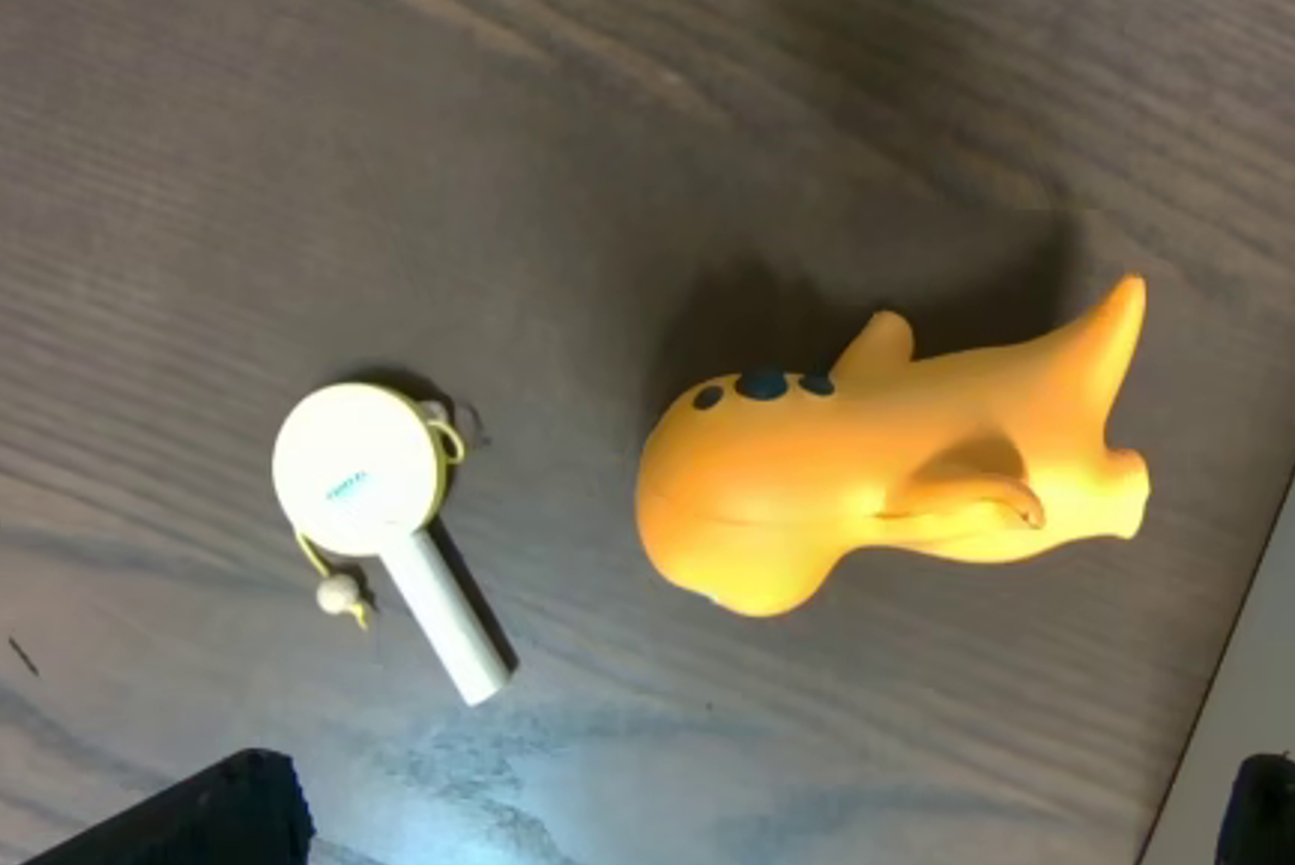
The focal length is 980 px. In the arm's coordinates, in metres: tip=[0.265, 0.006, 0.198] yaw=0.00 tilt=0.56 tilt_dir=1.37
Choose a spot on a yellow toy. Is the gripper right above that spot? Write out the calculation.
Yellow toy: at (895, 459)
Going straight down, the gripper lands at: (661, 628)
Error right in the picture: about 0.055 m
Error up in the picture: about 0.048 m
Picture right, in the arm's axes = (cos(yaw), sin(yaw)) = (cos(0.00), sin(0.00)) = (1.000, 0.000)
Picture up, in the arm's axes = (-sin(yaw), cos(yaw)) = (0.000, 1.000)
Move = error right * picture right + error up * picture up = 0.055 * (1.000, 0.000) + 0.048 * (0.000, 1.000) = (0.055, 0.048) m
New position = tip + move = (0.265, 0.006) + (0.055, 0.048) = (0.320, 0.054) m
Length of the move = sqrt(0.055^2 + 0.048^2) = 0.073 m
Lined up (within 0.02 m)? 0.073 >= 0.02, so no
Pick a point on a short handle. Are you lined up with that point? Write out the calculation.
Short handle: at (450, 624)
Going straight down, the gripper lands at: (661, 628)
Error right in the picture: about -0.063 m
Error up in the picture: about 0.001 m
Picture right, in the arm's axes = (cos(yaw), sin(yaw)) = (cos(0.00), sin(0.00)) = (1.000, 0.000)
Picture up, in the arm's axes = (-sin(yaw), cos(yaw)) = (0.000, 1.000)
Move = error right * picture right + error up * picture up = -0.063 * (1.000, 0.000) + 0.001 * (0.000, 1.000) = (-0.063, 0.001) m
New position = tip + move = (0.265, 0.006) + (-0.063, 0.001) = (0.202, 0.007) m
Length of the move = sqrt((-0.063)^2 + 0.001^2) = 0.063 m
Lined up (within 0.02 m)? 0.063 >= 0.02, so no
